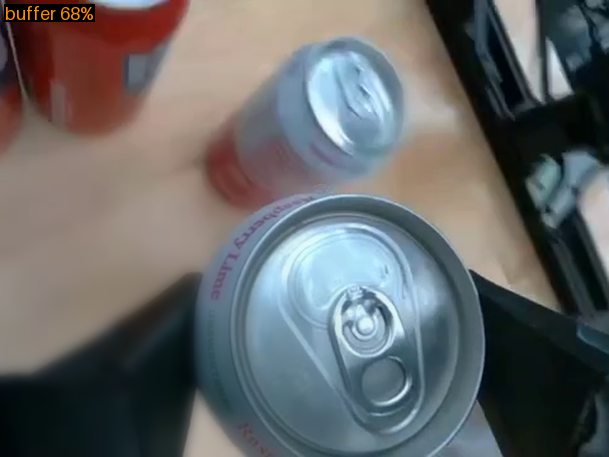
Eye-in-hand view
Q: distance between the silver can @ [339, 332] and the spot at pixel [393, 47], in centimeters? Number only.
35
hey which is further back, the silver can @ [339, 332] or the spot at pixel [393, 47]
spot at pixel [393, 47]
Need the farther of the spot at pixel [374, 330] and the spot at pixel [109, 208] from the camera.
spot at pixel [109, 208]
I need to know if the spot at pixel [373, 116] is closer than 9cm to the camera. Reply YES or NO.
NO.
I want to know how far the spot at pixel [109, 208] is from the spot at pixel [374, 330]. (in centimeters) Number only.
20
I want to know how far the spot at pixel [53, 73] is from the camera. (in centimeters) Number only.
16
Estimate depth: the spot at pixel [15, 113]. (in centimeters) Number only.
19
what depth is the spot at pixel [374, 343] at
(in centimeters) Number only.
8
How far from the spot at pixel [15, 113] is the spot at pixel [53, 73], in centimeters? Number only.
5
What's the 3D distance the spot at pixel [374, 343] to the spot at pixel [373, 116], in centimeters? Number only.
12
